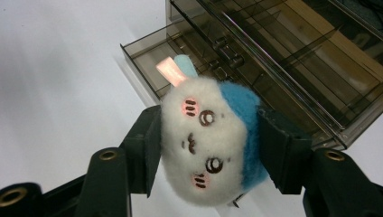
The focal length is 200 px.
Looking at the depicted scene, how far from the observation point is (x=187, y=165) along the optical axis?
7.5 cm

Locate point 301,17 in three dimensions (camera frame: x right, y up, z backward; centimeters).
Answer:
(13.5, 11.1, -23.8)

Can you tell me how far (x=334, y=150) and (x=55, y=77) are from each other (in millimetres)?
298

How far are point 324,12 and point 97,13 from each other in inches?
12.36

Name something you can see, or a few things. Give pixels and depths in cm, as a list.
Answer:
- white-and-blue plush toy (212, 145): 7.2 cm

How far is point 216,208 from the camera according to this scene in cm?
20.3

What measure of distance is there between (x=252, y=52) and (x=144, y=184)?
0.14 metres

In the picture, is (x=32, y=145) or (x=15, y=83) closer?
(x=32, y=145)

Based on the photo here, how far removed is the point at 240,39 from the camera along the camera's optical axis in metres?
0.17

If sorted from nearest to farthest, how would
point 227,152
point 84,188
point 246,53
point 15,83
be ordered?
point 84,188 < point 227,152 < point 246,53 < point 15,83

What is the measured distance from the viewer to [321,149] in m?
0.07

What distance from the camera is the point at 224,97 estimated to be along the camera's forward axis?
79 mm

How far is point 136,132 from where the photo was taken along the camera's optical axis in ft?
0.23

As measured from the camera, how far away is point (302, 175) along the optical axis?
6.8 centimetres

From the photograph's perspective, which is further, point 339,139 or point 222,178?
point 339,139

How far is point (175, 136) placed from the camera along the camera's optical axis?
7.7 centimetres

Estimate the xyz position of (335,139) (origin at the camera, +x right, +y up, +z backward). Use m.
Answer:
(0.102, -0.022, -0.138)

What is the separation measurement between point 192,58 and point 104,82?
0.12 meters
